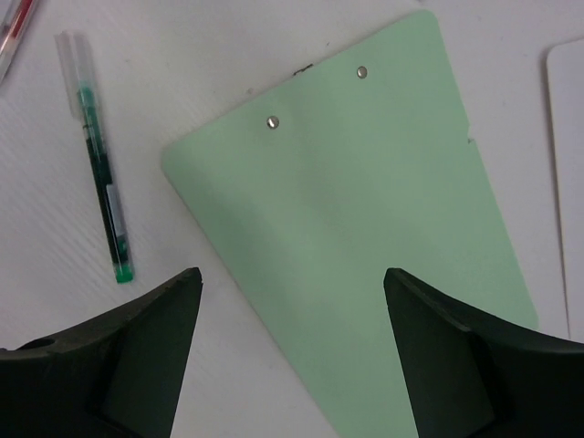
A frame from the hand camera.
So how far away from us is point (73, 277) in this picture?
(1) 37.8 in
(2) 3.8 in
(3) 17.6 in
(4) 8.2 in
(4) 8.2 in
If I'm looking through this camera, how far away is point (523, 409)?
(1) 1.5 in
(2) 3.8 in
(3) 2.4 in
(3) 2.4 in
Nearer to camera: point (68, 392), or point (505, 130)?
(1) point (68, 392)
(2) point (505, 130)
(1) point (68, 392)
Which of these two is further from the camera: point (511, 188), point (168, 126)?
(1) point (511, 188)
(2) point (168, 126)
(1) point (511, 188)
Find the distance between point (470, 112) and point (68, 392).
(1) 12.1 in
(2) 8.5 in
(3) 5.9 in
(1) 12.1 in
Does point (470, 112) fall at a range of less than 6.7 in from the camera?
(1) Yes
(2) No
(2) No
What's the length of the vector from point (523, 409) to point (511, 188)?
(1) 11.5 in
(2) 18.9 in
(1) 11.5 in
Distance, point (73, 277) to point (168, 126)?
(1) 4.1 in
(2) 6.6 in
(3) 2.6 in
(1) 4.1 in
